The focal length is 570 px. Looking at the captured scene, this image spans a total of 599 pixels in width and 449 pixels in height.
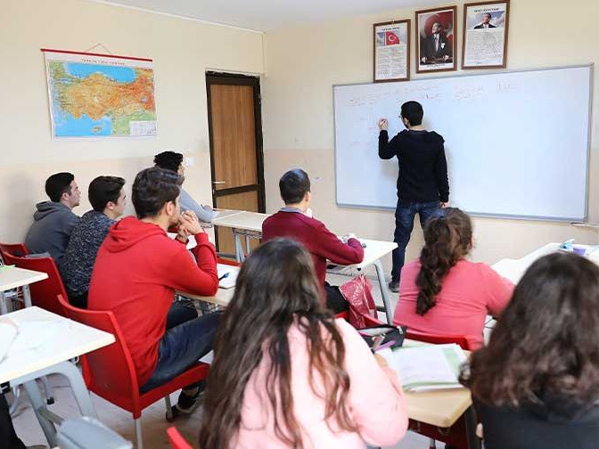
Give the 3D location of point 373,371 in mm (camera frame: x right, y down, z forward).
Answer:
(165, 326, 1272)

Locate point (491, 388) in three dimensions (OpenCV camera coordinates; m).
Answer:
(0.38, 0.33, 1.13)

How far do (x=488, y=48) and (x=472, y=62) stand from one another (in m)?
0.16

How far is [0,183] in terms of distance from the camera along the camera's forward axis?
3.89m

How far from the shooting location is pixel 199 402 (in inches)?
118

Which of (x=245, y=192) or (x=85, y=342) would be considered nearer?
(x=85, y=342)

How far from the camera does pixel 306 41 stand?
5673mm

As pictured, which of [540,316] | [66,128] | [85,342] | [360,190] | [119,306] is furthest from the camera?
[360,190]

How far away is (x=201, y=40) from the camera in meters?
5.28

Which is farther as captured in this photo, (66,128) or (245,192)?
(245,192)

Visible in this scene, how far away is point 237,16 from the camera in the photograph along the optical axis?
5140mm

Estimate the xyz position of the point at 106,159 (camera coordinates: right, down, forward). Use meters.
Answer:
(-1.54, -0.52, 4.54)

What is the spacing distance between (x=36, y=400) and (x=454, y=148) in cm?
390

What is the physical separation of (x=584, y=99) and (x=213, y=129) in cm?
329

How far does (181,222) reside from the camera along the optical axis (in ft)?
9.27

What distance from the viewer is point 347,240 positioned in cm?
339

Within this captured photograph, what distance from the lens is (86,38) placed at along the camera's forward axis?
4.32 meters

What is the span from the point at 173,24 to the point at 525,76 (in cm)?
298

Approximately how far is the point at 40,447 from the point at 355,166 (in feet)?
12.8

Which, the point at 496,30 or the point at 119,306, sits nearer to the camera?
the point at 119,306

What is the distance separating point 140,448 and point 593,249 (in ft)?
8.74

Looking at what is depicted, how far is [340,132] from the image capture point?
5.59 meters

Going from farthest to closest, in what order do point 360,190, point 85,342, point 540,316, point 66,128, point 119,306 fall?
point 360,190
point 66,128
point 119,306
point 85,342
point 540,316
